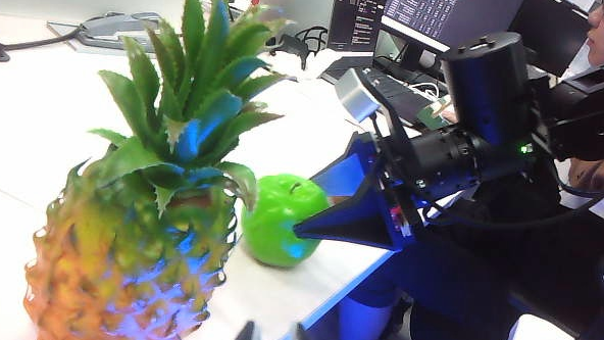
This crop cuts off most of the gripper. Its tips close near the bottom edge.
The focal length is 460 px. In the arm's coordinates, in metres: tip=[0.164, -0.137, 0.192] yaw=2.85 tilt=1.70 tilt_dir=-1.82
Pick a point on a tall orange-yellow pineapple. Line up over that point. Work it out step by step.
Tall orange-yellow pineapple: at (139, 236)
Spot straight below the gripper: below the image
Error right in the image: about -0.054 m
Error up in the image: about 0.107 m
Image right, in the arm's axes = (cos(yaw), sin(yaw)) = (cos(2.85), sin(2.85)) = (-0.958, 0.287)
Image up, in the arm's axes = (-sin(yaw), cos(yaw)) = (-0.287, -0.958)
Move = error right * image right + error up * image up = -0.054 * (-0.958, 0.287) + 0.107 * (-0.287, -0.958) = (0.021, -0.118) m
Goal = tip + move = (0.164, -0.137) + (0.021, -0.118) = (0.185, -0.255) m
Length of the move = sqrt(0.021^2 + (-0.118)^2) = 0.120 m
Lined up to begin with (within 0.02 m)? 0.120 >= 0.02, so no
